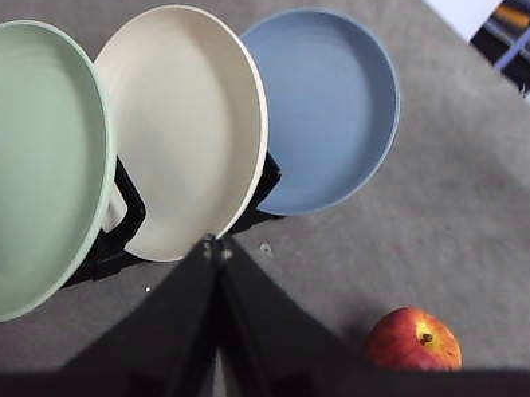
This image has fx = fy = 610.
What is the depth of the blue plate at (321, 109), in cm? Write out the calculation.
Physical size ≈ 18.2 cm
Opposite edges: (315, 10), (335, 205)
Size in the image = √((335 − 315)² + (205 − 10)²) = 196 px
Distance = focal length × physical size ÷ size in the image = 610 × 18.2 ÷ 196 = 56.6 cm
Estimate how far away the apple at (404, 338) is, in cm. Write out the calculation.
Physical size ≈ 7.2 cm
Opposite edges: (366, 338), (456, 338)
Size in the image = 456 − 366 = 90 px
Distance = focal length × physical size ÷ size in the image = 610 × 7.2 ÷ 90 = 48.8 cm
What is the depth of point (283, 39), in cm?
58.4
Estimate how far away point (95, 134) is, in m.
0.37
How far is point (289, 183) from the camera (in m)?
0.56
